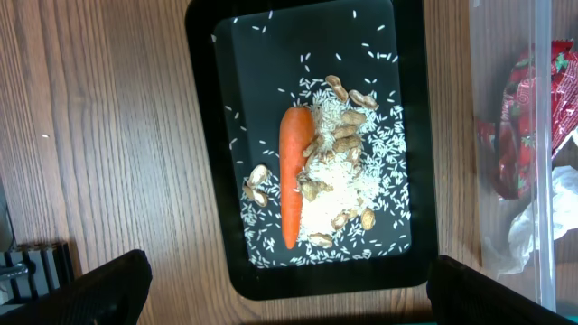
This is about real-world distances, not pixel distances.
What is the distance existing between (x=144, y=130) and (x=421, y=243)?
0.977 ft

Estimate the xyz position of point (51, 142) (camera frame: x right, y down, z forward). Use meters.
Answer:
(-0.245, -0.022, 0.298)

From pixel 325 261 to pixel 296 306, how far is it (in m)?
0.06

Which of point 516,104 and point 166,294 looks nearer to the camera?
point 516,104

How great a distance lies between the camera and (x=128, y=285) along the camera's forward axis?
83 mm

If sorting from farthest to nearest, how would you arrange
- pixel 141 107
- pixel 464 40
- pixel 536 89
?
pixel 141 107, pixel 464 40, pixel 536 89

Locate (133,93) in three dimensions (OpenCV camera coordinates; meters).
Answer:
(-0.154, -0.069, 0.286)

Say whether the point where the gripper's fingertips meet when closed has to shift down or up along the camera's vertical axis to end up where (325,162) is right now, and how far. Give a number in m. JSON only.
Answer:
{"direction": "up", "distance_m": 0.035}

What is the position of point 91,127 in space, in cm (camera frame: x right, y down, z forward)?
(-20.1, -3.7, 29.4)

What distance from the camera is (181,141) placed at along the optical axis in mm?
291

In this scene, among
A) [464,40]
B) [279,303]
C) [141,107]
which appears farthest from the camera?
[279,303]

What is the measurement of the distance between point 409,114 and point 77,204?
35.0cm

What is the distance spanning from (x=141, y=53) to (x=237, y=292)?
0.839 feet

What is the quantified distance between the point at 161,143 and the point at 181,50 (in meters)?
0.09

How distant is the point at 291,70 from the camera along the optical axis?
0.27m

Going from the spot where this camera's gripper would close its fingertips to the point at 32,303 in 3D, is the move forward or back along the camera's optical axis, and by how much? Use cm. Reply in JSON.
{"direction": "back", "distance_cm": 3.5}

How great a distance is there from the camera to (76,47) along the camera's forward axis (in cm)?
28.2

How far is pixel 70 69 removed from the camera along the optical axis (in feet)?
0.94

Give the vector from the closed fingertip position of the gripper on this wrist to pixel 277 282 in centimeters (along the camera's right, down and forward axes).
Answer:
(-1.2, 8.9, 20.8)

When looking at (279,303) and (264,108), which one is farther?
(279,303)

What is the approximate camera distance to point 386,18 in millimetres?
260

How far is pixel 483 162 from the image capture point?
10.81 inches

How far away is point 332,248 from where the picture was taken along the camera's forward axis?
29.8 centimetres

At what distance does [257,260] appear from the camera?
305 millimetres

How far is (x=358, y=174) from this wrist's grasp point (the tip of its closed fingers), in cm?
19.7

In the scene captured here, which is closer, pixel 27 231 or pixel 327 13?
pixel 327 13

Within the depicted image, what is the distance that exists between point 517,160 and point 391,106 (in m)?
0.11
